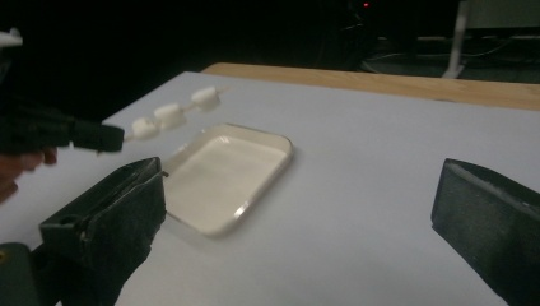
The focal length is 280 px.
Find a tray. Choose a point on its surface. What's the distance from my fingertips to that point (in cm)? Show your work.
Where the fingertips would meet: pixel (291, 168), depth: about 11.2 cm
Tray: pixel (222, 170), depth: about 34.1 cm
Forward = object depth - fingertip depth = 34.1 - 11.2 = 22.9 cm
Right of the fingertips: about -6.7 cm
Down from the fingertips: about 1.5 cm
Total distance = sqrt(forward^2 + right^2 + down^2) = sqrt(22.9^2 + (-6.7)^2 + 1.5^2) = 23.9 cm
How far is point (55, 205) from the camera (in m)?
0.37
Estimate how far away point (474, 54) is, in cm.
162.2
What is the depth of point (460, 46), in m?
1.42
